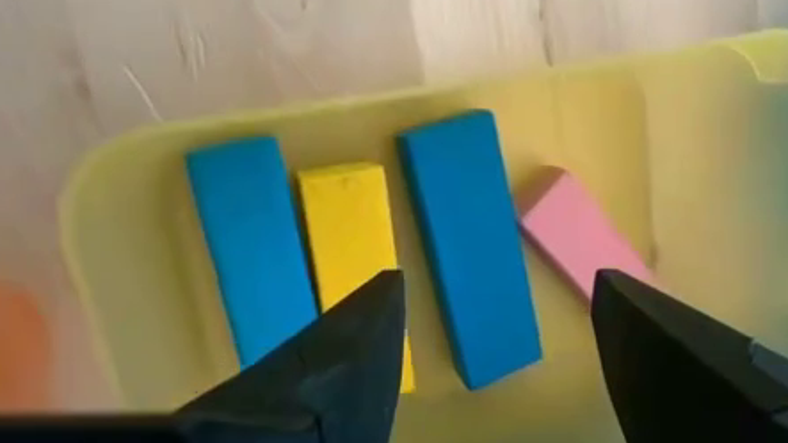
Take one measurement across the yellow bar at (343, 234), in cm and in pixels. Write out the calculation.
Real size ≈ 2.4 cm
Edges: (309, 241), (391, 226)
Size in pixels = √((391 − 309)² + (241 − 226)²) = 83 px
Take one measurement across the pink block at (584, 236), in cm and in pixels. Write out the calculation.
Real size ≈ 2.7 cm
Edges: (550, 264), (607, 219)
Size in pixels = √((607 − 550)² + (264 − 219)²) = 73 px
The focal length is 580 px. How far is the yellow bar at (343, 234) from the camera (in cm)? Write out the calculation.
Distance from the camera = focal length × real size / size in pixels = 580 × 2.4 / 83 = 16.8 cm
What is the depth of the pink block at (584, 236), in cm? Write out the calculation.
Distance from the camera = focal length × real size / size in pixels = 580 × 2.7 / 73 = 21.5 cm
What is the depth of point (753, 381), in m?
0.065
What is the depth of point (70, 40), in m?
0.152
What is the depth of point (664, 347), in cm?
8.4
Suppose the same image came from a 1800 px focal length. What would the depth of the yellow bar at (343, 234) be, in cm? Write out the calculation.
Distance from the camera = focal length × real size / size in pixels = 1800 × 2.4 / 83 = 52.0 cm
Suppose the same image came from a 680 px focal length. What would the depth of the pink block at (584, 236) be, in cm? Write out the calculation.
Distance from the camera = focal length × real size / size in pixels = 680 × 2.7 / 73 = 25.2 cm
